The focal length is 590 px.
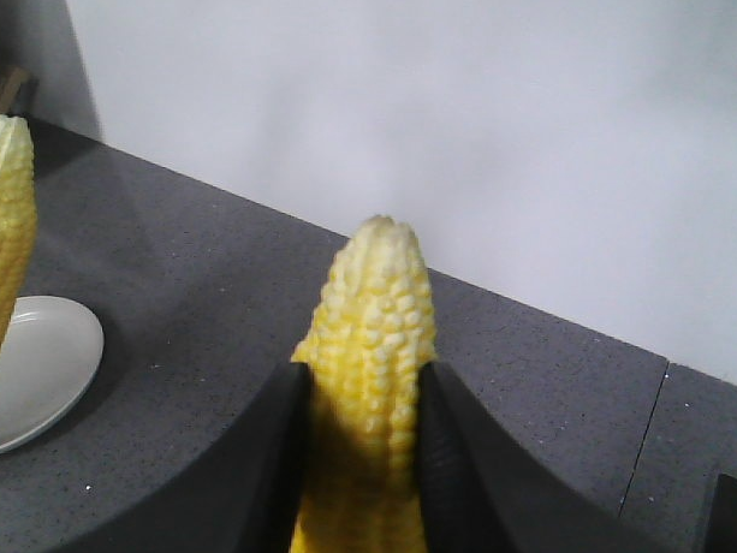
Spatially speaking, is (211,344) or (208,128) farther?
(208,128)

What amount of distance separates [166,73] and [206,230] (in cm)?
21.1

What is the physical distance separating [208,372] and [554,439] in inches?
13.30

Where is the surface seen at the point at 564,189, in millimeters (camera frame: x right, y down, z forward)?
(186, -83, 566)

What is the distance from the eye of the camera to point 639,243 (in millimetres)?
555

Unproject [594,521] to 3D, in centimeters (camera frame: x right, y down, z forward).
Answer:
(2.6, 2.8, 7.0)

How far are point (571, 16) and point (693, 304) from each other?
0.28m

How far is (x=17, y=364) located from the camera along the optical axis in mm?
611

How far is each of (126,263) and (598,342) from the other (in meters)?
0.55

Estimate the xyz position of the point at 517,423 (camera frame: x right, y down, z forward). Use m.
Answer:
(0.135, 0.133, 0.547)

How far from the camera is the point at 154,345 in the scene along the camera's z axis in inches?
25.19

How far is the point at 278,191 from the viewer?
0.79 meters

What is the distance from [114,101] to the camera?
2.855ft

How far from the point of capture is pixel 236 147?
2.579 feet

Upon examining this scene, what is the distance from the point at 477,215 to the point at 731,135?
0.797 feet

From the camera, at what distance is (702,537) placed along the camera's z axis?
0.47m

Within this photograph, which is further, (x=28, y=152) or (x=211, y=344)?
(x=211, y=344)

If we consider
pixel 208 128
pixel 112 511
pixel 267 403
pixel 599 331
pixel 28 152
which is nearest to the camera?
pixel 267 403

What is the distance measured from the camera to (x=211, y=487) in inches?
2.92

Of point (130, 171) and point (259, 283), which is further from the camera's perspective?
point (130, 171)

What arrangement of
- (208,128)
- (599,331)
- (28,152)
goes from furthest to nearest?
(208,128), (599,331), (28,152)

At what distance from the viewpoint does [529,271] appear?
0.64 m

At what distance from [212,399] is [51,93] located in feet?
2.10
